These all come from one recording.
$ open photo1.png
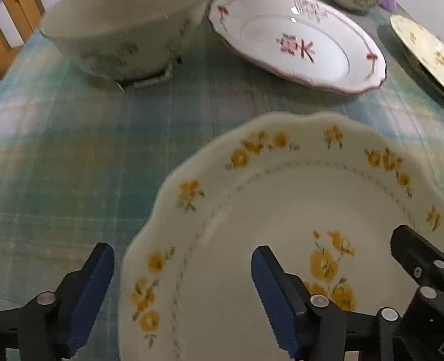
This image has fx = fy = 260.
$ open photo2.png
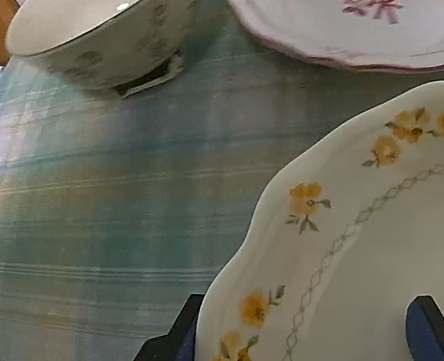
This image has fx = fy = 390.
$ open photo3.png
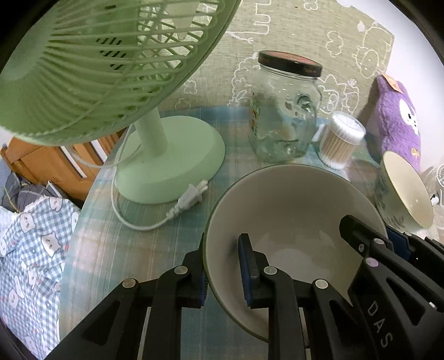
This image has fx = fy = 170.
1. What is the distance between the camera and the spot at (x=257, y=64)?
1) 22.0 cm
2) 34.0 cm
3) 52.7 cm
1
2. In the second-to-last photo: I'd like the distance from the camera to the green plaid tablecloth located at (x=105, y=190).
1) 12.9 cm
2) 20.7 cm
2
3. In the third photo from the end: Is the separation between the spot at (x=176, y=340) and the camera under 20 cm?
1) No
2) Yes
2
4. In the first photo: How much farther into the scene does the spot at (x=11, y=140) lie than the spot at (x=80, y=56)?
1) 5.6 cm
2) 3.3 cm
2
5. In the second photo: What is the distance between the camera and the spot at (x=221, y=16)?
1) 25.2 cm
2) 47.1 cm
1
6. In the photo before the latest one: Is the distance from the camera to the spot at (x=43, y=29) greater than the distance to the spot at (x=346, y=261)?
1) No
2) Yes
2
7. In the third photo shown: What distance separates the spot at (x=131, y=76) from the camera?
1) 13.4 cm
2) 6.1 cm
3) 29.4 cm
2
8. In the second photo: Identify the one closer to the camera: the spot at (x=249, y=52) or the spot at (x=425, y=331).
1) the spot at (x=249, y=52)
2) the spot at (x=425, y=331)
2
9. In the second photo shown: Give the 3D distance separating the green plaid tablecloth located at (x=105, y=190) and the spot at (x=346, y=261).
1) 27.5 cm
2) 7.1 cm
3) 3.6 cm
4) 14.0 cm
4
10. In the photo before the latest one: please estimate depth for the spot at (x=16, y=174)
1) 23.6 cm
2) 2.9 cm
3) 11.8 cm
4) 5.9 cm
1
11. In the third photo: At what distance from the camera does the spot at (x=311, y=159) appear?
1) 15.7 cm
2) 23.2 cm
2
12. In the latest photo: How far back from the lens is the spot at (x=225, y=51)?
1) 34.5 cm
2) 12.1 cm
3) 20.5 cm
3
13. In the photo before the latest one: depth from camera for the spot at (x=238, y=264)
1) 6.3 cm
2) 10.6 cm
2
